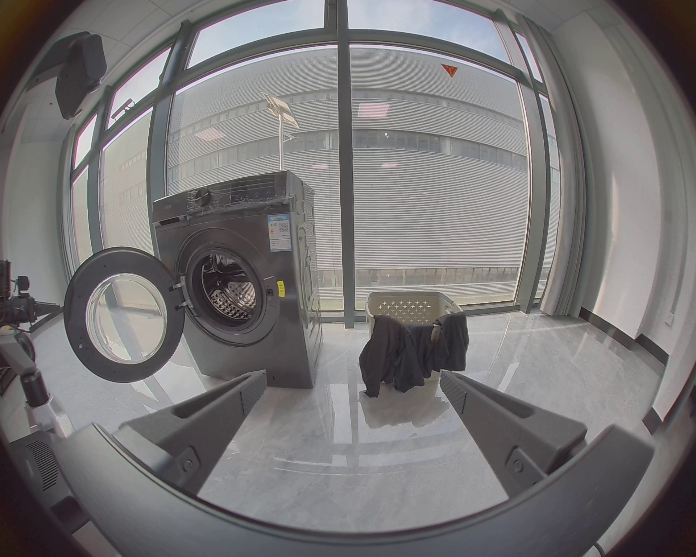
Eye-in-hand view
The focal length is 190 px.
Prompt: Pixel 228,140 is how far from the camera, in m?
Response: 0.94

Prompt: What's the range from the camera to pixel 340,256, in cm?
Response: 119

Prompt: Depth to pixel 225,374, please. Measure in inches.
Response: 28

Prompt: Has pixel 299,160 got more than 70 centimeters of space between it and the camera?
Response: Yep

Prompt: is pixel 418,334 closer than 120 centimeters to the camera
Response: Yep

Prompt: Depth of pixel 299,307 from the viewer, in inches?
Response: 24

